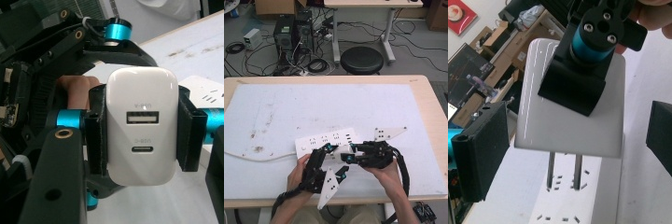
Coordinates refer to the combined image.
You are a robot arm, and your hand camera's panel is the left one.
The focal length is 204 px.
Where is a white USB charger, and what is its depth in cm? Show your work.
Location: (141, 125)
Opposite edges: (142, 67), (142, 185)
Span in pixels = 185 - 67 = 118 px
True span ≈ 5.7 cm
Distance from the camera = focal length × true span / span in pixels = 204 × 5.7 / 118 = 9.9 cm
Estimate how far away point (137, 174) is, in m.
0.10
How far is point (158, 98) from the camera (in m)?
0.10
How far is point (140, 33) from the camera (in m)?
1.73
